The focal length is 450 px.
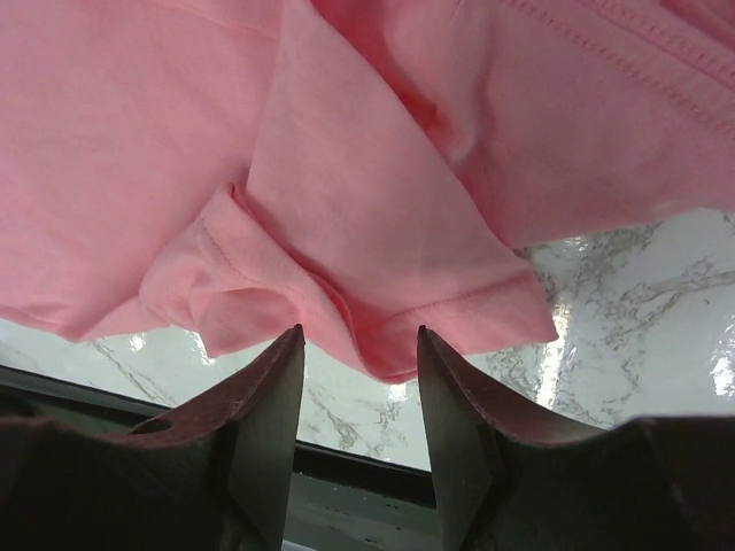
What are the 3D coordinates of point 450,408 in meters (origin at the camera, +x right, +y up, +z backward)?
(0.017, -0.027, -0.091)

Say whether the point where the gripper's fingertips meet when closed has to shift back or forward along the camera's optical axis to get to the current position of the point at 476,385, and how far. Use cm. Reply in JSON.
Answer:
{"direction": "back", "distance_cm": 5.3}

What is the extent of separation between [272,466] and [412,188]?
0.271ft

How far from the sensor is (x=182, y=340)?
9.65 inches

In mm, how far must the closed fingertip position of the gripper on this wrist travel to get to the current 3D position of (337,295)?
21

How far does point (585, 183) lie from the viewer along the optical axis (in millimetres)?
121

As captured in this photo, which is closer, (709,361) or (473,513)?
(473,513)

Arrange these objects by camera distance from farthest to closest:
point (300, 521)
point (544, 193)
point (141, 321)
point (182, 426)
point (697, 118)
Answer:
point (300, 521), point (141, 321), point (544, 193), point (697, 118), point (182, 426)

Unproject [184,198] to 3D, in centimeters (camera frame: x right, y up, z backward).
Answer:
(-7.2, 3.1, -17.9)

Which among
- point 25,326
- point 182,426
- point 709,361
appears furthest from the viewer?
point 25,326

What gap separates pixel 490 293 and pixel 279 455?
85mm

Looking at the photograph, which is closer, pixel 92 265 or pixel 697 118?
pixel 697 118

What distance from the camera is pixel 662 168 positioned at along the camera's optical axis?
0.110m

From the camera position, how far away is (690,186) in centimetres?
11.0

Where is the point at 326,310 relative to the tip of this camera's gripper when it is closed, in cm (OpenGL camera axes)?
(-1.2, 0.8, -1.6)

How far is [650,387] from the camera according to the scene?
0.164 meters

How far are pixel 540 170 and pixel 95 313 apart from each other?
0.242 metres

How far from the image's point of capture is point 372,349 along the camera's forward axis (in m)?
0.176

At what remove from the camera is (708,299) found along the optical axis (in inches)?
5.36

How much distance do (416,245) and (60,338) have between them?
10.51 inches

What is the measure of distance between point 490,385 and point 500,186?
6.2 centimetres

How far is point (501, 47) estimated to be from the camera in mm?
108

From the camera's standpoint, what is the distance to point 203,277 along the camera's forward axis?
16.8 centimetres

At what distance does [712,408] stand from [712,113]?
11.4cm

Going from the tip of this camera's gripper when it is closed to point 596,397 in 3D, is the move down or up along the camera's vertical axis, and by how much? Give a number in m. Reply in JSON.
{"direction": "down", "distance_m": 0.027}

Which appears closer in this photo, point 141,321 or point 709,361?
point 709,361

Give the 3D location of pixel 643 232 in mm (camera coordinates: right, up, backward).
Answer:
(81, 13, -130)
